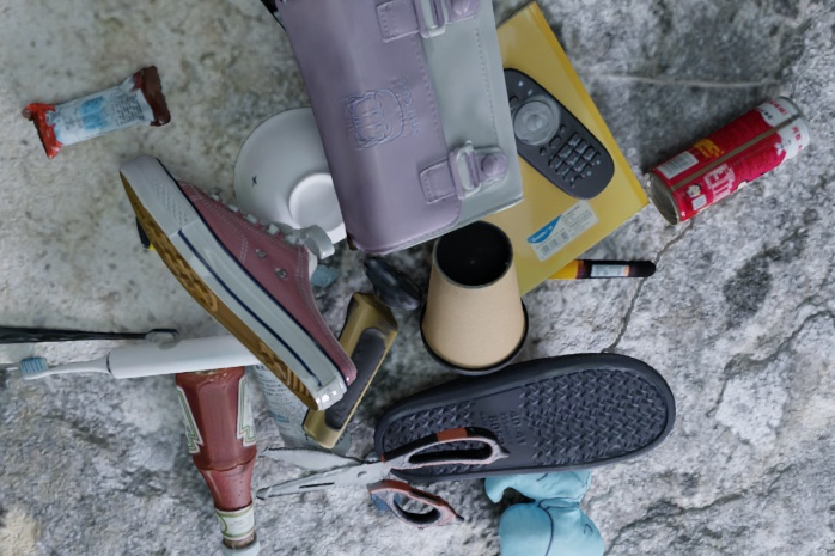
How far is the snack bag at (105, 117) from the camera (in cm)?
81.8
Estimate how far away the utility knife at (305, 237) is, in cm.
89.7
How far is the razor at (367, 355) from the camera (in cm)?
90.8
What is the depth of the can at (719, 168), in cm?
94.0
